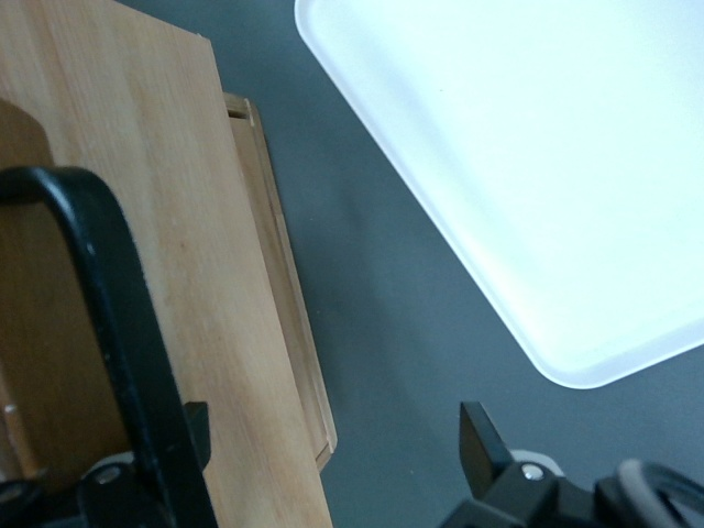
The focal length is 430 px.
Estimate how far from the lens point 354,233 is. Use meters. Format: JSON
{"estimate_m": 0.374}
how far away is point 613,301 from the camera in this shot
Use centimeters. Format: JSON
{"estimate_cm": 30.4}
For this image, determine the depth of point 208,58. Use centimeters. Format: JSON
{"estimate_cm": 21.6}
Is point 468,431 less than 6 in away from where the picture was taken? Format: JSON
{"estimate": true}
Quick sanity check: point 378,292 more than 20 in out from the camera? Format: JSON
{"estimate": false}
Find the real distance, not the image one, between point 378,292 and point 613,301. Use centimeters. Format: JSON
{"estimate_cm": 18.2}
